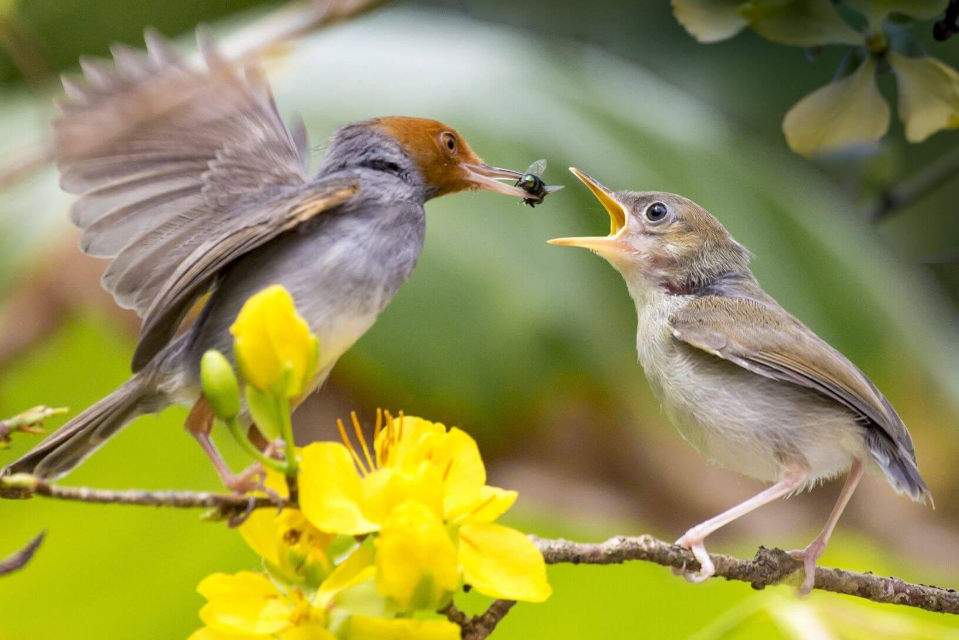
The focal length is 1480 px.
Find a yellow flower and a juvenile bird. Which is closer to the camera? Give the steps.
Yellow flower: pixel (435, 492), depth ≈ 23.2 cm
Juvenile bird: pixel (742, 367), depth ≈ 31.6 cm
Comparison: 23.2 < 31.6
Closer to the camera: yellow flower
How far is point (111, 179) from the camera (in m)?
0.28
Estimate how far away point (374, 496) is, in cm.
23.3
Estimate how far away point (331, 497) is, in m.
0.23
